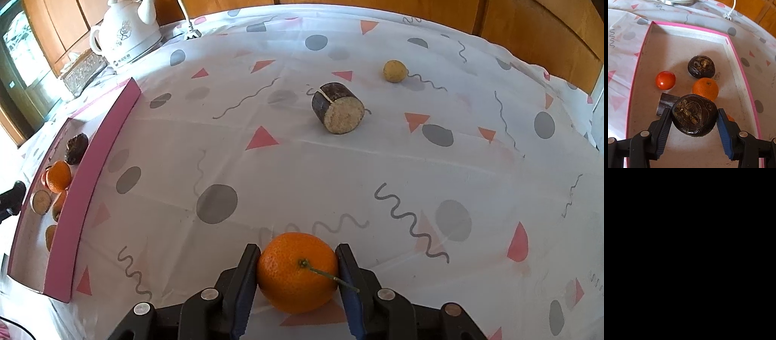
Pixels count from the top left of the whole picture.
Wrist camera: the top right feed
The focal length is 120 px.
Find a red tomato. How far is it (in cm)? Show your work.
Position in the image: (665, 80)
Edge pixels: (665, 70), (665, 90)
Apparent span = 90 - 70 = 20 px
Real span ≈ 2.8 cm
Distance = focal length * real span / apparent span = 120 * 2.8 / 20 = 16.8 cm
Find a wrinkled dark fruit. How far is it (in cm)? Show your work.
Position in the image: (701, 67)
Edge pixels: (687, 68), (714, 65)
Apparent span = sqrt((714 - 687)^2 + (68 - 65)^2) = 27 px
Real span ≈ 4.7 cm
Distance = focal length * real span / apparent span = 120 * 4.7 / 27 = 20.9 cm
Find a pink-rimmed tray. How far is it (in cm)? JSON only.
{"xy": [640, 60], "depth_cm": 17.3}
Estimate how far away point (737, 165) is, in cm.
14.3
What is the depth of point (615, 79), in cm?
16.5
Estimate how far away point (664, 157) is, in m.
0.128
